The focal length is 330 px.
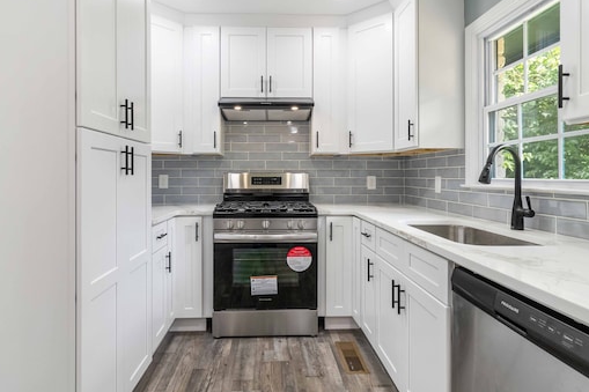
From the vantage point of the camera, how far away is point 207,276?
2480 millimetres

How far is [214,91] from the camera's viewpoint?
264 cm

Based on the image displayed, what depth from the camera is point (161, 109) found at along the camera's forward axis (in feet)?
8.20

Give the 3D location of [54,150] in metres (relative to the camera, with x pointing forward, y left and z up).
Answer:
(1.11, 0.84, 0.16)

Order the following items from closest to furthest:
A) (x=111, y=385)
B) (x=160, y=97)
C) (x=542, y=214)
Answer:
(x=111, y=385) → (x=542, y=214) → (x=160, y=97)

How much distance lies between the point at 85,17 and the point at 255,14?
1.76 metres

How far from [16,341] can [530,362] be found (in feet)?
5.30

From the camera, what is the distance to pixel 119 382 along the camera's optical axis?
1.48 metres

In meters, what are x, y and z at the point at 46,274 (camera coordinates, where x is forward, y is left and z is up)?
(1.13, 0.87, -0.28)

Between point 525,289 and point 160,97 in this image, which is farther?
point 160,97

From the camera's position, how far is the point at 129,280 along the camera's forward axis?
5.08 ft

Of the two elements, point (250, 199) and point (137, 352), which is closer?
point (137, 352)

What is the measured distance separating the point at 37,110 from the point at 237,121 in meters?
1.94

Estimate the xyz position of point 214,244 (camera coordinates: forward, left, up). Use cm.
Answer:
(240, 59, -35)

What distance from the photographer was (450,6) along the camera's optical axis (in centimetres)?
217

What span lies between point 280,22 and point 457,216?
1.99 metres

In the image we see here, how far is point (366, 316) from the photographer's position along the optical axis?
231 cm

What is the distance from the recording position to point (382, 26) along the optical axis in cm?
249

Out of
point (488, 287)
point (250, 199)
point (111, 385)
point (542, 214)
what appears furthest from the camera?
point (250, 199)

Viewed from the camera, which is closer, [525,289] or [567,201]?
[525,289]

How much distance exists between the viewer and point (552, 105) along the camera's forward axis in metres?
1.67

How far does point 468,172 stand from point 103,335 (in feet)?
7.19

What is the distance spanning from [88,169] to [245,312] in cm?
163
